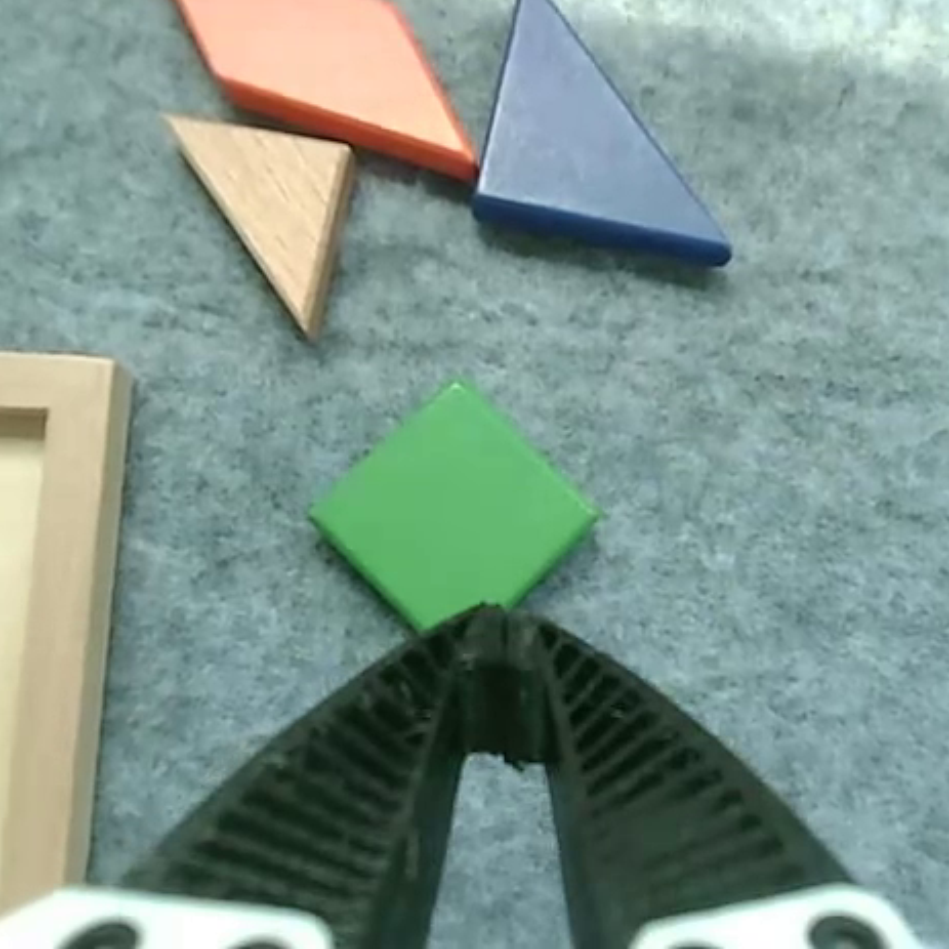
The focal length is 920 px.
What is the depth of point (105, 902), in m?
0.070
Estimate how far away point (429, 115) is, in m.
0.168
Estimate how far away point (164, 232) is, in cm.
17.1
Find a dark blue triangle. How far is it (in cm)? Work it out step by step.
Position in the image: (576, 150)
Edge pixels: (487, 223), (635, 112)
Span in pixels = √((635 − 487)² + (223 − 112)²) = 185 px
Real span ≈ 3.4 cm
Depth = focal length × real span ÷ span in pixels = 920 × 3.4 ÷ 185 = 16.9 cm
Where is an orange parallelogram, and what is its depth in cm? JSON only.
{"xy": [322, 58], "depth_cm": 16.9}
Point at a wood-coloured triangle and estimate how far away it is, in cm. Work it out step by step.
Position in the image: (281, 199)
Edge pixels: (234, 230), (351, 151)
Span in pixels = √((351 − 234)² + (230 − 151)²) = 141 px
Real span ≈ 2.5 cm
Depth = focal length × real span ÷ span in pixels = 920 × 2.5 ÷ 141 = 16.3 cm
